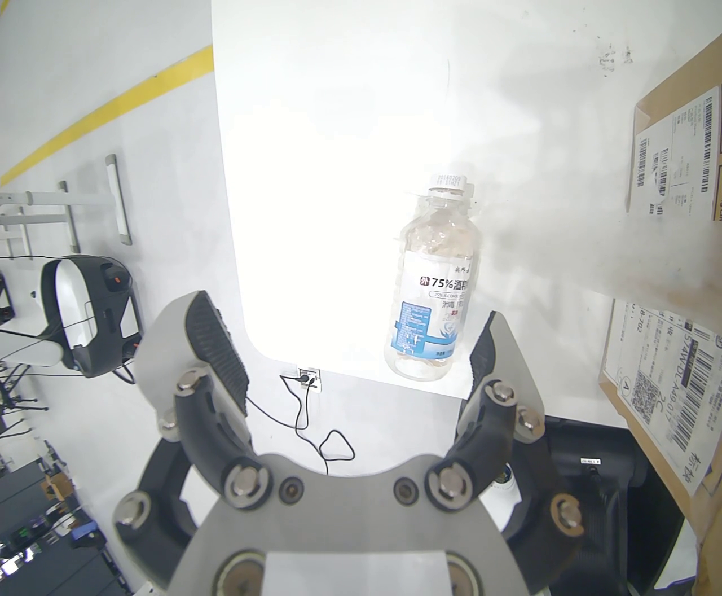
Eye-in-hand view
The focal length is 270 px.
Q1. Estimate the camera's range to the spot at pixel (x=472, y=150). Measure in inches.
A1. 9.2 in

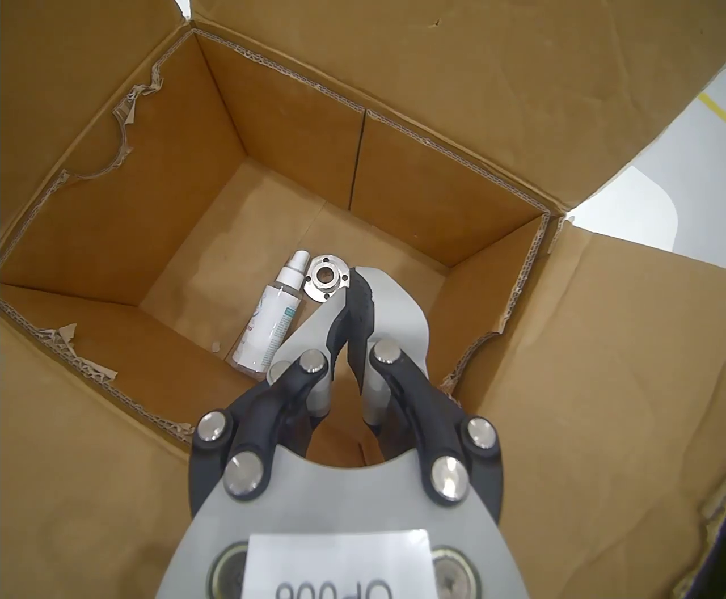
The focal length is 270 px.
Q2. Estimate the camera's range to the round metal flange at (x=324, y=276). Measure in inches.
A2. 12.1 in

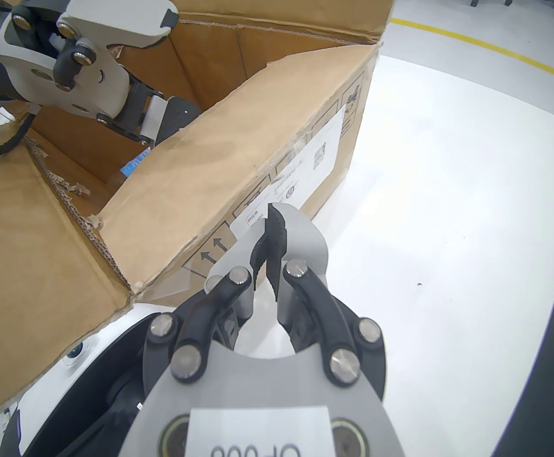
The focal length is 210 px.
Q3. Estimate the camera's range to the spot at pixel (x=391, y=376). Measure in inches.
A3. 7.8 in

